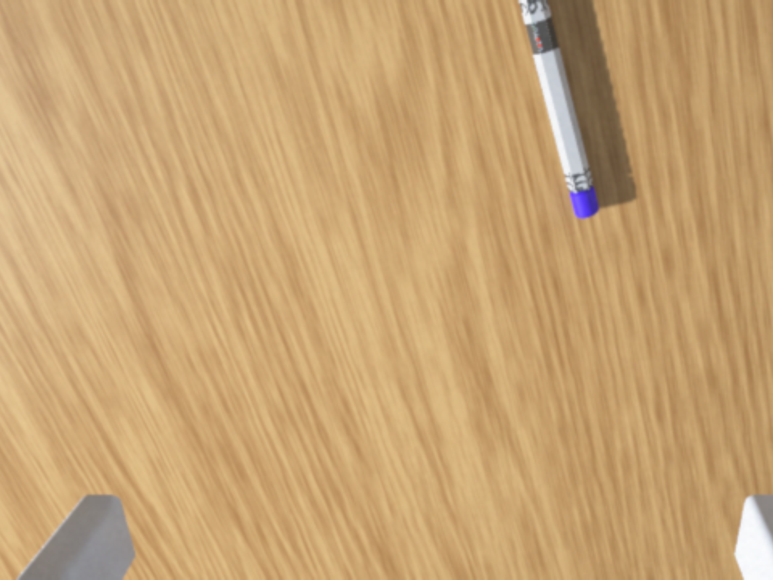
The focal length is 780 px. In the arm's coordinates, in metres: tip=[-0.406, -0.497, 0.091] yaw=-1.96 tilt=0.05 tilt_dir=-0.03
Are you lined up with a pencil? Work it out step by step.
Pencil: at (559, 105)
Where the gripper would land: (474, 215)
Offset right in the image ≈ 0.031 m
Offset up in the image ≈ 0.043 m
Image right, in the arm's axes = (cos(yaw), sin(yaw)) = (cos(-1.96), sin(-1.96)) = (-0.379, -0.925)
Image up, in the arm's axes = (-sin(yaw), cos(yaw)) = (0.925, -0.379)
Move = offset right × image right + offset up × image up = 0.031 × (-0.379, -0.925) + 0.043 × (0.925, -0.379) = (0.028, -0.045) m
Goal = tip + move = (-0.406, -0.497) + (0.028, -0.045) = (-0.378, -0.542) m
Length of the move = √(0.028² + (-0.045)²) = 0.053 m
Lined up (within 0.02 m)? 0.053 ≥ 0.02, so no
